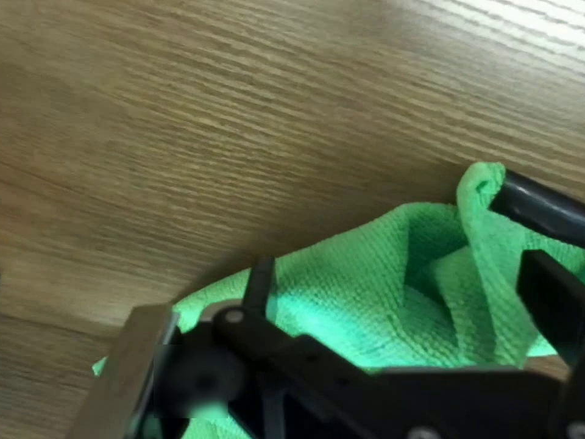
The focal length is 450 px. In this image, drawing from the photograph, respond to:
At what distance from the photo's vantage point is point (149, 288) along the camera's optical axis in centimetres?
21.8

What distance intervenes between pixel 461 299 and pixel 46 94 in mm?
186

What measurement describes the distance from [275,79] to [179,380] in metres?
0.125

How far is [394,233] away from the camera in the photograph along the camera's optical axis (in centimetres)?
16.3

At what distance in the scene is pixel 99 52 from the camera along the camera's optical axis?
0.620 feet

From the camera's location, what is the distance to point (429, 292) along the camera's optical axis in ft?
0.546

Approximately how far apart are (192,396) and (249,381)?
0.53 inches

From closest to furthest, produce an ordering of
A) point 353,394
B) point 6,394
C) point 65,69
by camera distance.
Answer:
point 353,394
point 65,69
point 6,394

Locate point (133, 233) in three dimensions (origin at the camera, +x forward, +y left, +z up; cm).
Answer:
(21.1, 7.2, -0.7)

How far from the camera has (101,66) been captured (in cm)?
19.0

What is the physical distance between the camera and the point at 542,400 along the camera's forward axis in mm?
84

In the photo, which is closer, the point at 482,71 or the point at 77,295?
the point at 482,71

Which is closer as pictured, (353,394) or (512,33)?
(353,394)

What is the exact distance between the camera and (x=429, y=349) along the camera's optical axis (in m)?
0.150

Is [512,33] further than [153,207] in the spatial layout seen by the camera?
No

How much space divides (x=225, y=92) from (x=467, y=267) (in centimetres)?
11.8

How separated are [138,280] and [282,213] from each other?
0.077 metres

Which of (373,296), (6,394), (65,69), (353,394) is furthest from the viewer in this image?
(6,394)

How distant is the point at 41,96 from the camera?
0.645 feet

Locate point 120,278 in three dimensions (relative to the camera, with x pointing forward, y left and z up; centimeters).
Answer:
(21.8, 8.1, -2.8)

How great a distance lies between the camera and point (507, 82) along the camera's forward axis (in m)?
0.175

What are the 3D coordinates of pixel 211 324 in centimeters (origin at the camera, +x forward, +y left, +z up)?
(11.8, 2.1, -2.7)

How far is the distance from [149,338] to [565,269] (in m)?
0.120
